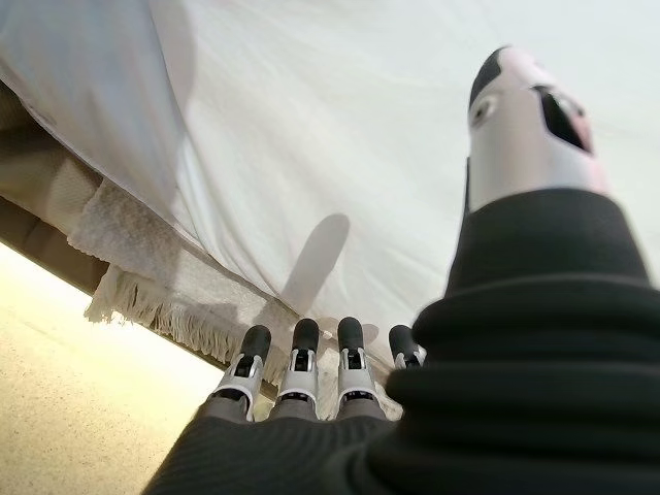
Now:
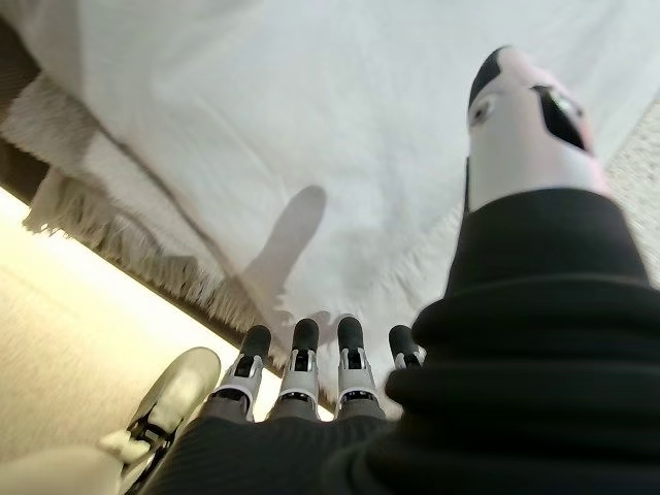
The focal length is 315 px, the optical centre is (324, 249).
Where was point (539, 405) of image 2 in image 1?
on the gripper
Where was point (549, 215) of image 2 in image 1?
on the gripper
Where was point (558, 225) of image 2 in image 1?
on the gripper
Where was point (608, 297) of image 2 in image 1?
on the gripper
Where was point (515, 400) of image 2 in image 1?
on the gripper
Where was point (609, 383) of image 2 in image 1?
on the gripper
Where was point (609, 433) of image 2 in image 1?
on the gripper
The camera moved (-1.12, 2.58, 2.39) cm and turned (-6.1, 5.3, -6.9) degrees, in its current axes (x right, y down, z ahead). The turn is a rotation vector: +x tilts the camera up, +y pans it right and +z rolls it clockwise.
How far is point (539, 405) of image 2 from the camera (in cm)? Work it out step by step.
In image 1: it moves with the camera, so can't triangulate
Estimated depth ≈ 4.3 cm
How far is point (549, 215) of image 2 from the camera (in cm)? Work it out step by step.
In image 1: it moves with the camera, so can't triangulate
Estimated depth ≈ 6.0 cm
